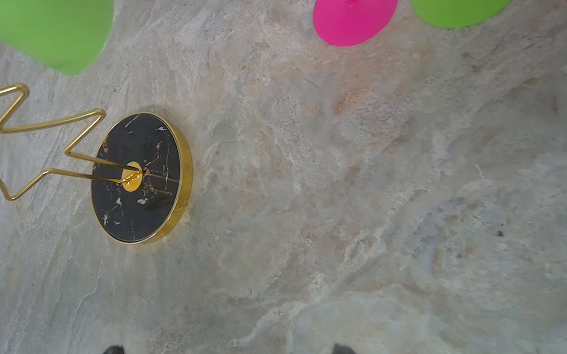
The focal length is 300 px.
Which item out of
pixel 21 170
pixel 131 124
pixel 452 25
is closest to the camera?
pixel 452 25

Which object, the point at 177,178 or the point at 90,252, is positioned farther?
the point at 90,252

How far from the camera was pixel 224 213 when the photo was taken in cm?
32.1

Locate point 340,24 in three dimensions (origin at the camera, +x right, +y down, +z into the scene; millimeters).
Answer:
(51, -137, 311)

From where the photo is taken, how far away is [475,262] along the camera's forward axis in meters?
0.252

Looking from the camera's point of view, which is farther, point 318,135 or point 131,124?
point 131,124

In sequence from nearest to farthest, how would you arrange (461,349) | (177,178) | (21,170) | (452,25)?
(461,349), (452,25), (177,178), (21,170)

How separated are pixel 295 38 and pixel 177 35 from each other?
0.536ft

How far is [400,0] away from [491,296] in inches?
9.40

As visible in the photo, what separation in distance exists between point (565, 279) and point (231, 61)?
0.329 metres

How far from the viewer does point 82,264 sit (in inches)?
14.83

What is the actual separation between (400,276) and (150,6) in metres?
0.435

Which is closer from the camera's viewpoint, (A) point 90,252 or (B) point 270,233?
(B) point 270,233

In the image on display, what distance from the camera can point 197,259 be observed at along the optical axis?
32.3cm

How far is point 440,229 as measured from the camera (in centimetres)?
26.2

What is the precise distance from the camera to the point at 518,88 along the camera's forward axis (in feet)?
0.863

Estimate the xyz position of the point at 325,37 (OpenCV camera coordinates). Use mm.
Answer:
(37, -128, 315)

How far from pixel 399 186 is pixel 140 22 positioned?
0.391 m

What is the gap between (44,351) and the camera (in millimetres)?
375

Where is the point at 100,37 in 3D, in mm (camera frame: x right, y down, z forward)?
(-141, -101, 214)

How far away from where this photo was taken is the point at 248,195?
12.41 inches

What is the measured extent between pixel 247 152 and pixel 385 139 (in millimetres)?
133

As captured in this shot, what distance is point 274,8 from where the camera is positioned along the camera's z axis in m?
0.339
